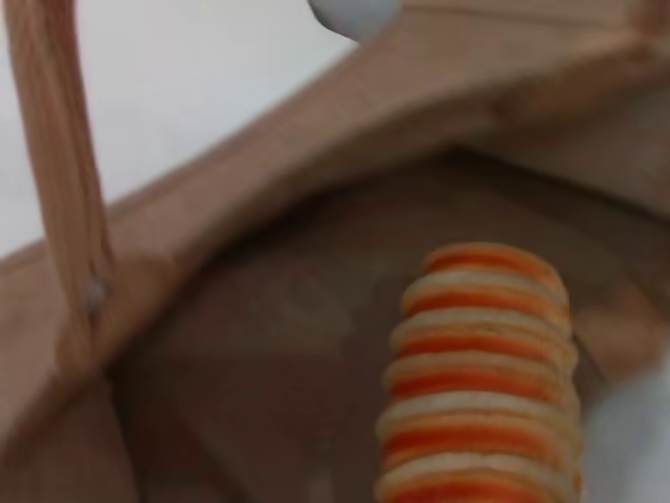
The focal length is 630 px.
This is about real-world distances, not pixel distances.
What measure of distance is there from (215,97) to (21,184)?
0.139m

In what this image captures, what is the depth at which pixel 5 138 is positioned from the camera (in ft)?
1.474

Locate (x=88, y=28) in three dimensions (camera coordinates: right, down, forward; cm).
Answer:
(-20.7, -18.3, 52.2)

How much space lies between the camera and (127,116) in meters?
0.445

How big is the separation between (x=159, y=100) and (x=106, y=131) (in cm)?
4.3

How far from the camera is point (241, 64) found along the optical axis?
464 millimetres

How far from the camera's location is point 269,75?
451 millimetres

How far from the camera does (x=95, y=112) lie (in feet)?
1.490

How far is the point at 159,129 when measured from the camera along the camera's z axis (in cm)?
43.2

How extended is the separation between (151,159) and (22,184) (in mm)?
86

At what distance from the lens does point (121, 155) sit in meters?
0.421

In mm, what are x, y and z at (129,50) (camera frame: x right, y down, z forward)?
(-165, -157, 495)

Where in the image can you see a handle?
[63,178]

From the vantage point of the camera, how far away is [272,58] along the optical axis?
46.3 cm
